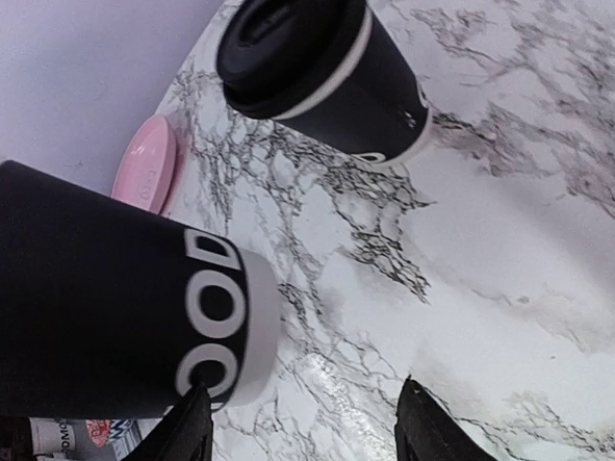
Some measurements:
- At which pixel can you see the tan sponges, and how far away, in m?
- can't see any tan sponges
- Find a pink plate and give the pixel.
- <147, 165>
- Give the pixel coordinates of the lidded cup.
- <319, 61>
